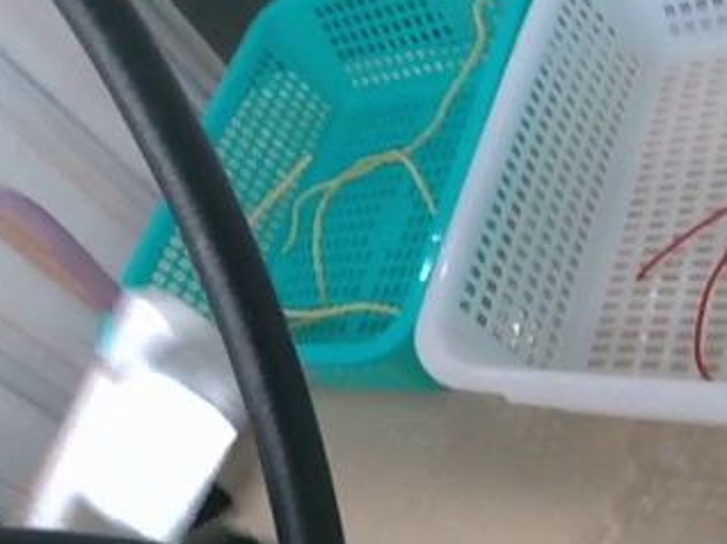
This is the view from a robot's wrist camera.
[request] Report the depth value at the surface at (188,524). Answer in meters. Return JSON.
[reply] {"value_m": 0.184}
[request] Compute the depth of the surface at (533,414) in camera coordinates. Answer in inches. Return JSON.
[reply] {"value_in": 20.4}
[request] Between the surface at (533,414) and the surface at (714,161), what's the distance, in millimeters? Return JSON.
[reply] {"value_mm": 190}
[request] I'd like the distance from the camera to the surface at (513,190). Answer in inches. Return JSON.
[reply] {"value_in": 20.2}
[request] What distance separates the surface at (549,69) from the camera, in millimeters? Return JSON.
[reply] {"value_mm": 550}
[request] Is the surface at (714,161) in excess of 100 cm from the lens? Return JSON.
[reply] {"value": false}
